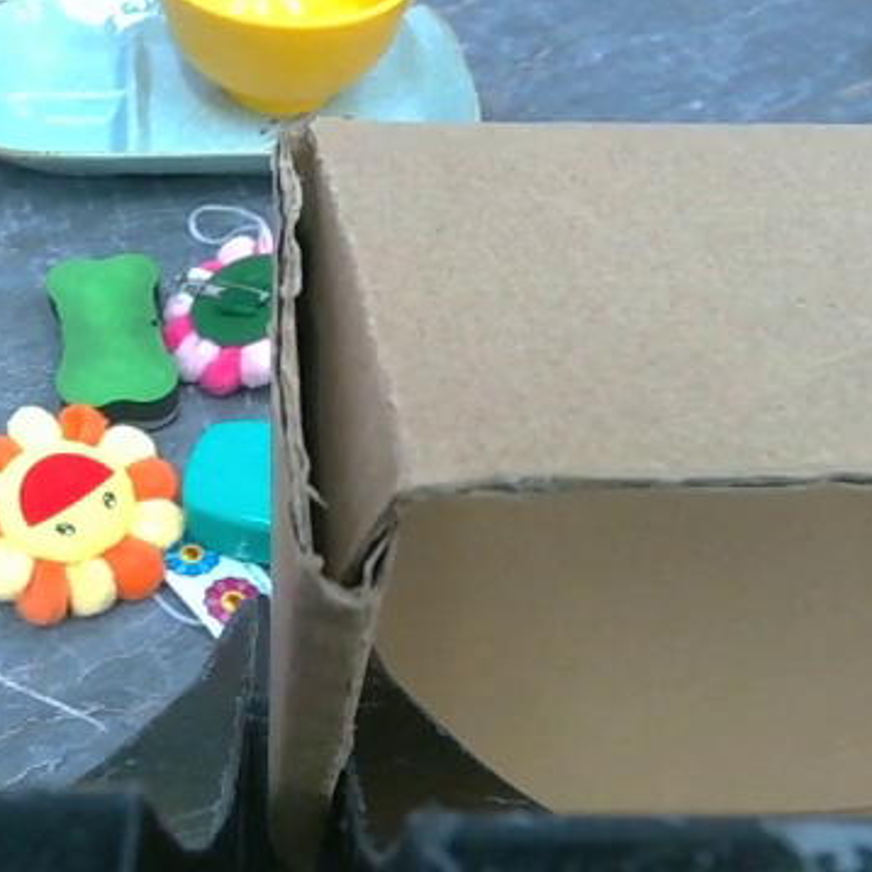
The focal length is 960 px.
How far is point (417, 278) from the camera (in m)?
0.081
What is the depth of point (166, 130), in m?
0.409
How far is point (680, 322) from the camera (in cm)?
7.8
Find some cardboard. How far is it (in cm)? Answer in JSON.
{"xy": [680, 422], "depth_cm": 6.9}
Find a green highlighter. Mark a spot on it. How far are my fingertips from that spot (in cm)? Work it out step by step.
Where the fingertips would meet: at (301, 624), depth ~ 14.9 cm
Green highlighter: at (227, 490), depth ~ 28.2 cm
Forward = object depth - fingertip depth = 28.2 - 14.9 = 13.3 cm
Right of the fingertips ~ -2.3 cm
Down from the fingertips ~ -2.3 cm
Distance = sqrt(forward**2 + right**2 + down**2) = sqrt(13.3**2 + (-2.3)**2 + (-2.3)**2) = 13.7 cm
